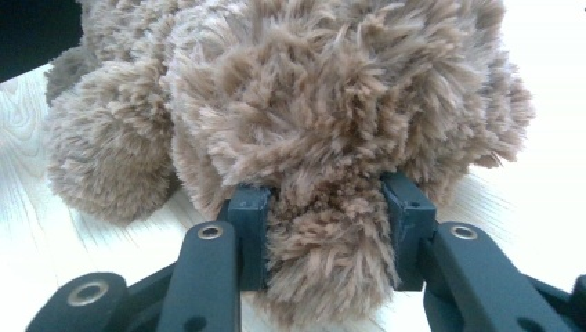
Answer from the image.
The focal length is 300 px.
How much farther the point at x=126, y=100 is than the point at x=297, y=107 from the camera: 2.1 in.
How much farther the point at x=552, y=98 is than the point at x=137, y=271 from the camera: 1.4 in.
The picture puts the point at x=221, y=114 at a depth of 3.3 in.
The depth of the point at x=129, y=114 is 5.2 in.
